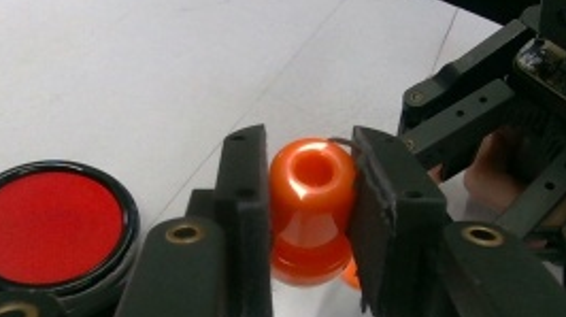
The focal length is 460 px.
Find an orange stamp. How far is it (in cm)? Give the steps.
Pixel: (311, 211)
Opposite edges: (313, 139), (313, 284)
Apparent span = 284 - 139 = 145 px
Physical span ≈ 3.2 cm
Depth = focal length * physical span / apparent span = 460 * 3.2 / 145 = 10.2 cm
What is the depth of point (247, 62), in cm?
30.5
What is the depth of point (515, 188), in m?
0.20
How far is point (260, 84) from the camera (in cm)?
29.4
